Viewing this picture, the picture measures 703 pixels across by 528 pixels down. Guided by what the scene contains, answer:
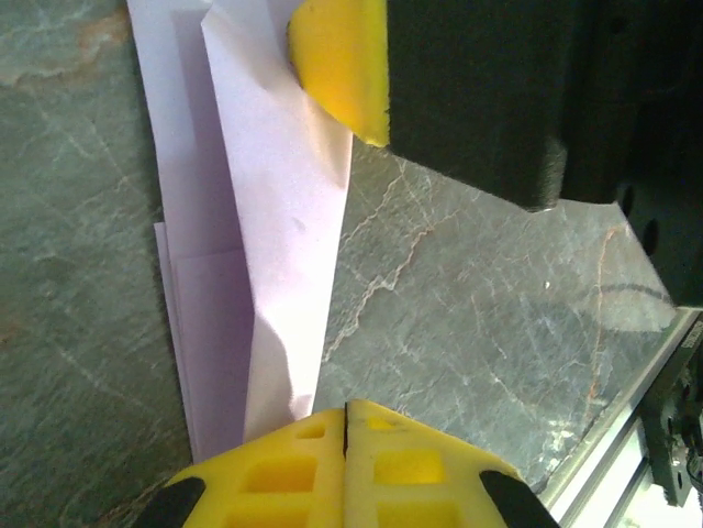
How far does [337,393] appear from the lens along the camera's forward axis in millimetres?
113

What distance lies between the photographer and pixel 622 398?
0.748 feet

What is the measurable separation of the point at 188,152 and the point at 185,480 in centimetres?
6.3

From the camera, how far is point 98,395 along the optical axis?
7.9 cm

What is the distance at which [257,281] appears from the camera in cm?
9.5

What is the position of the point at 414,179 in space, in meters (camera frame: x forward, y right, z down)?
(0.135, 0.021, -0.027)

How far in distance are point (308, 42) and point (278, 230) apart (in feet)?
0.14

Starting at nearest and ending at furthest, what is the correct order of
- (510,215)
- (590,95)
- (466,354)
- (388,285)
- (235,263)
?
(590,95) → (235,263) → (388,285) → (466,354) → (510,215)

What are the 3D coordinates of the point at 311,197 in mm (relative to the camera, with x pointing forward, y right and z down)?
(106, -9, -17)

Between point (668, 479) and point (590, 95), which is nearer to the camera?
point (590, 95)

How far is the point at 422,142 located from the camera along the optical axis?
0.09 meters

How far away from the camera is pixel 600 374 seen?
0.21 meters

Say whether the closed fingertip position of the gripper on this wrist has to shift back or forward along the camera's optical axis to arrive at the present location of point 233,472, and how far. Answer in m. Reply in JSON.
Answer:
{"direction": "back", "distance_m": 0.028}

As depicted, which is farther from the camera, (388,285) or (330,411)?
(388,285)

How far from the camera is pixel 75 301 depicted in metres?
0.08

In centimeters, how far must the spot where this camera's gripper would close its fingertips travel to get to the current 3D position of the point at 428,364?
4.9

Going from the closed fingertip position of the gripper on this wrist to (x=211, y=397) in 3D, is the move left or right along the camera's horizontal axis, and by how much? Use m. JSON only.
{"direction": "left", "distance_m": 0.030}

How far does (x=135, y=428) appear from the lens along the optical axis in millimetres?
83

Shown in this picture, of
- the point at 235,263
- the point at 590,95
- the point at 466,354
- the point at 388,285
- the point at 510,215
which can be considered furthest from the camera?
the point at 510,215

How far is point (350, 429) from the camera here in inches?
3.03

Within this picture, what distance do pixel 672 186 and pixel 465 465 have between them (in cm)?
5.5

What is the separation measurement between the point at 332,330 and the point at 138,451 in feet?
0.17

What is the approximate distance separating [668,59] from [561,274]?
0.441ft

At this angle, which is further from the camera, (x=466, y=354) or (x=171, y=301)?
(x=466, y=354)

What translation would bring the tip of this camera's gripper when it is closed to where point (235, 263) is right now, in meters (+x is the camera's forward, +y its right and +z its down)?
(0.003, -0.026, -0.035)

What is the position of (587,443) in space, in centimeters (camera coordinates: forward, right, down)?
(20.2, 11.3, 8.4)
